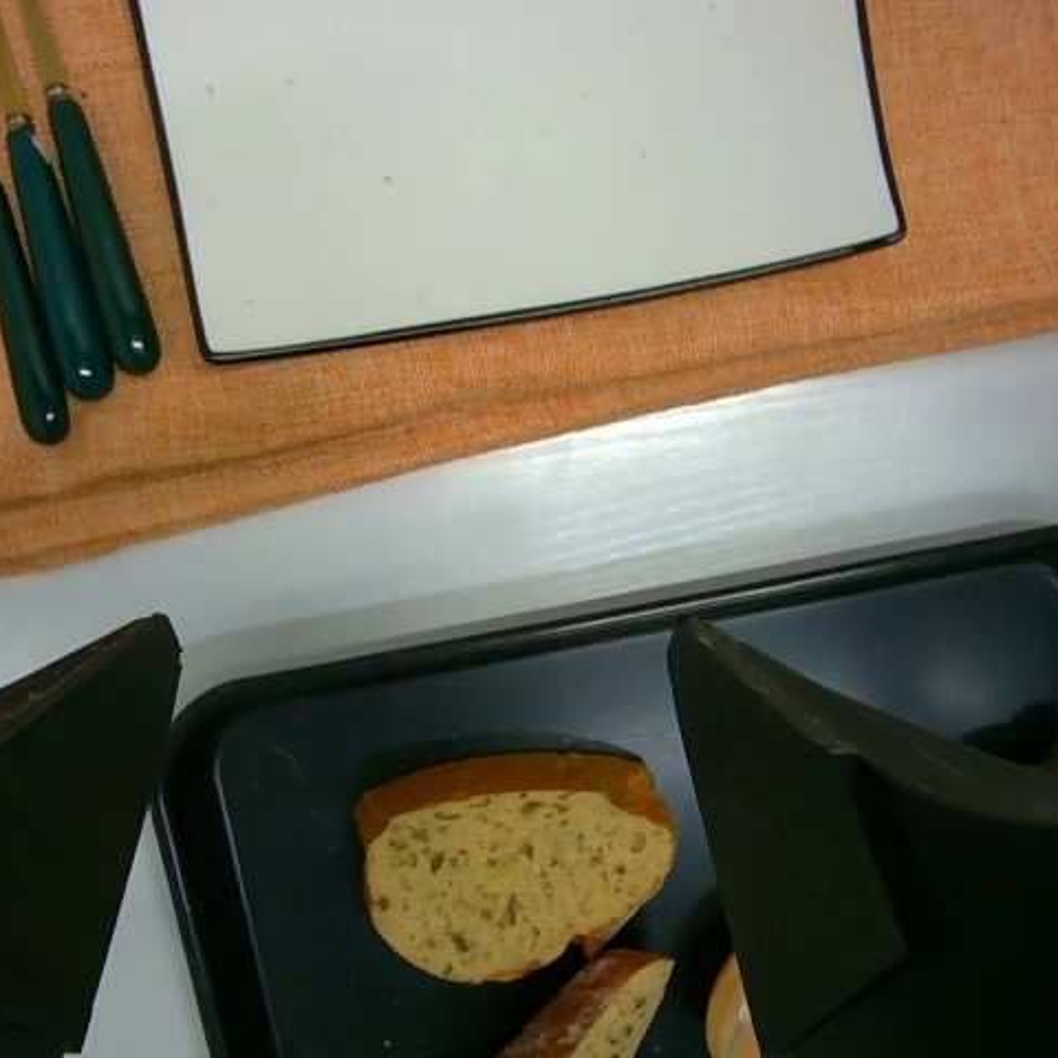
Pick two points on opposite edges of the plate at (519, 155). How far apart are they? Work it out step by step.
Physical span: about 21.4 cm
Edges: (169, 184), (873, 83)
Span in the image = sqrt((873 - 169)^2 + (184 - 83)^2) = 711 px
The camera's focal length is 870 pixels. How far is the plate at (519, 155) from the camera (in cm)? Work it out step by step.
Distance = focal length * physical span / span in the image = 870 * 21.4 / 711 = 26.2 cm
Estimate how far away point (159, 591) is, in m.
0.291
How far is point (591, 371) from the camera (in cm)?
26.9
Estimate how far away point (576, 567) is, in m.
0.298
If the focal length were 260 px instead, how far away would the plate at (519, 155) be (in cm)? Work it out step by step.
Distance = focal length * physical span / span in the image = 260 * 21.4 / 711 = 7.8 cm
